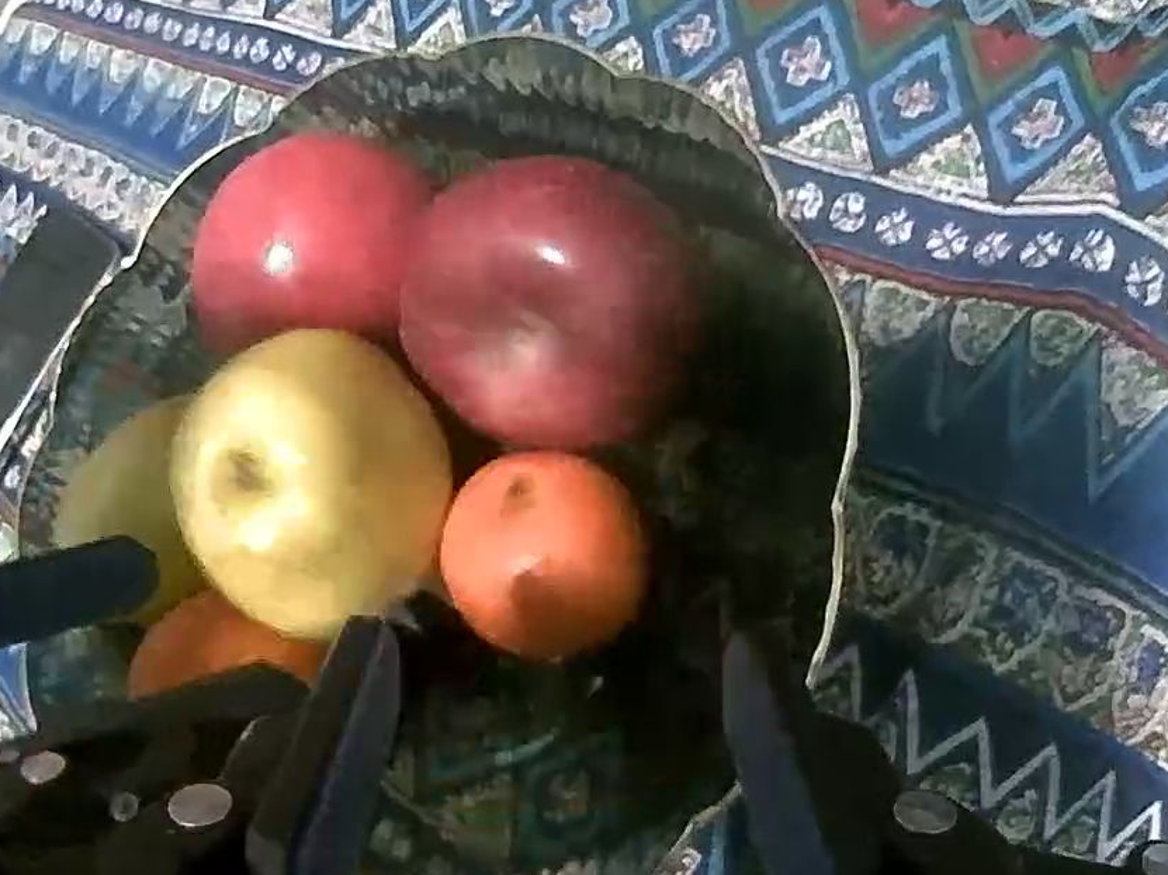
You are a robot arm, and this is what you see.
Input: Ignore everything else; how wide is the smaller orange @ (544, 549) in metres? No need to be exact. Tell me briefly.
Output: roughly 0.04 meters
